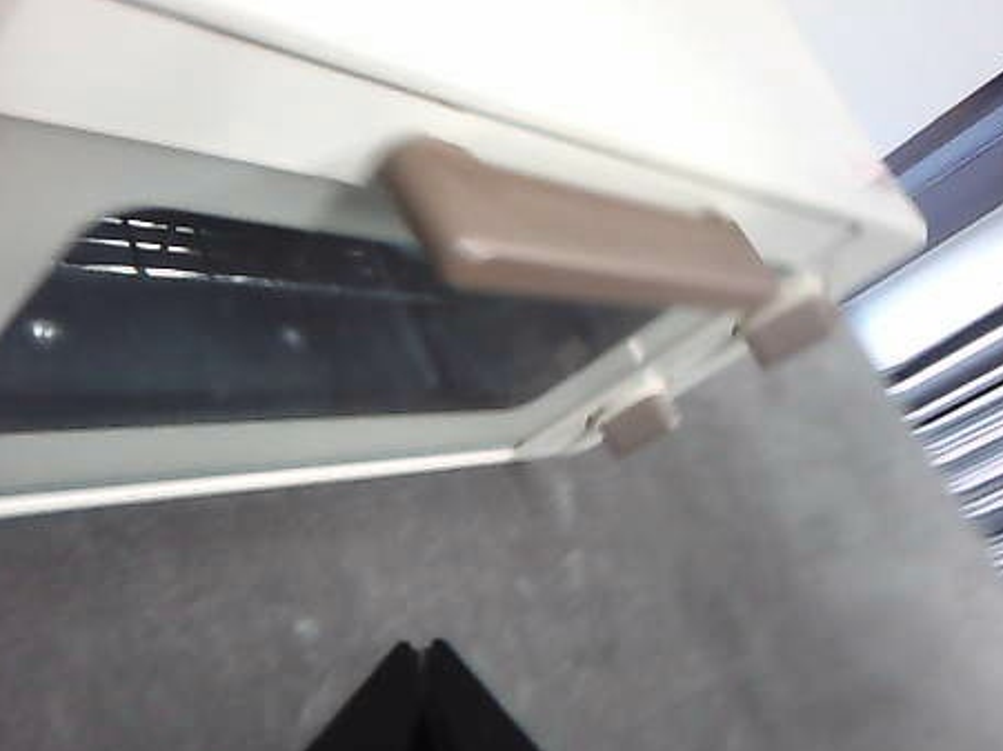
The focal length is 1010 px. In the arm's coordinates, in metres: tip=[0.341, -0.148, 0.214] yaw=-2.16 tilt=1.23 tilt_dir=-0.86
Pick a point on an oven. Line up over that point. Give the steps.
Oven: at (299, 225)
Spot straight below the gripper: below the picture
Offset right in the picture ≈ -0.017 m
Offset up in the picture ≈ 0.105 m
Picture right, in the arm's axes = (cos(yaw), sin(yaw)) = (cos(-2.16), sin(-2.16)) = (-0.556, -0.831)
Picture up, in the arm's axes = (-sin(yaw), cos(yaw)) = (0.831, -0.556)
Move = offset right × picture right + offset up × picture up = -0.017 × (-0.556, -0.831) + 0.105 × (0.831, -0.556) = (0.097, -0.044) m
Target = tip + move = (0.341, -0.148) + (0.097, -0.044) = (0.438, -0.192) m
Distance to move = √(0.097² + (-0.044)²) = 0.107 m
Lined up before the move (within 0.02 m)? 0.107 ≥ 0.02, so no
